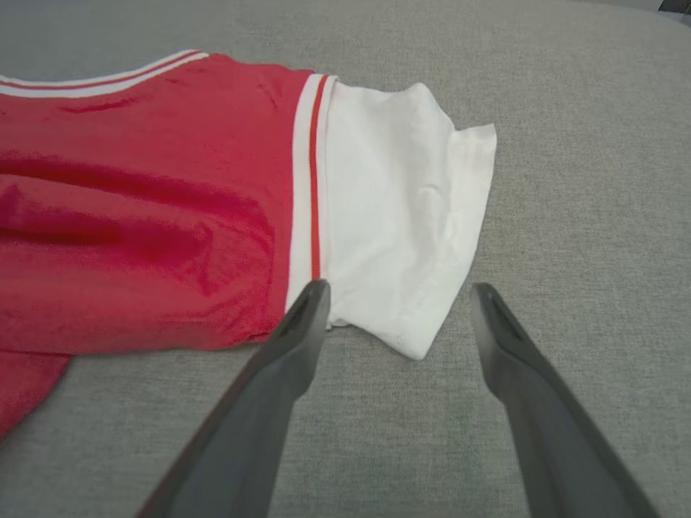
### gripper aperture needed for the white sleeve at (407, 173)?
approximately 7.6 centimeters

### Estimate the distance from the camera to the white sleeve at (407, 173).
approximately 18.3 centimeters

